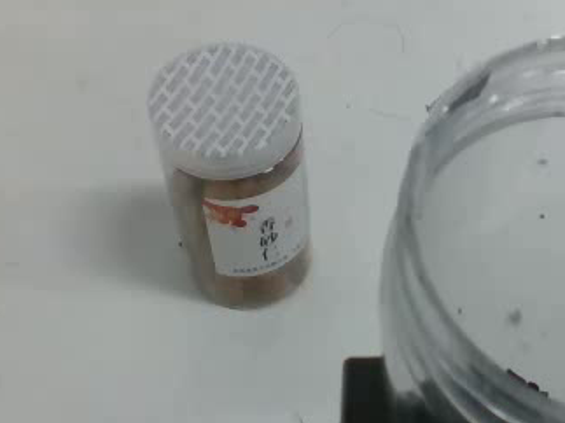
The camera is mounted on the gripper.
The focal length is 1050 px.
Across, is the patterned silvery lid at [223, 102] bigger than 6 inches? Answer in JSON.
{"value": false}
